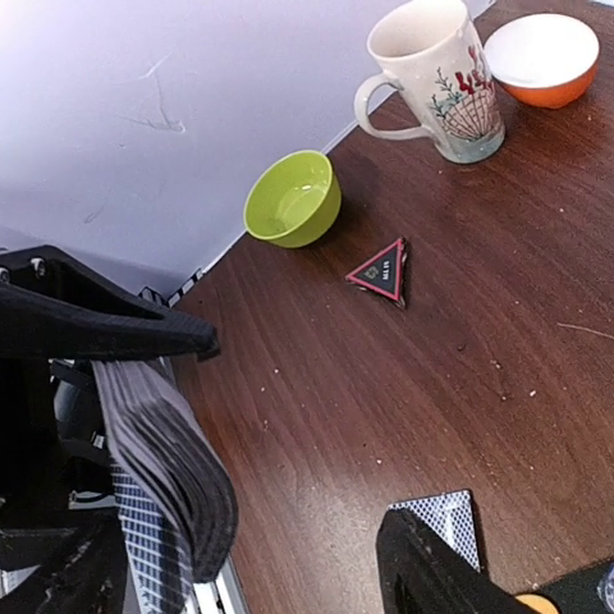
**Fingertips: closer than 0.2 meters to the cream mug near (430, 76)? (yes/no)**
No.

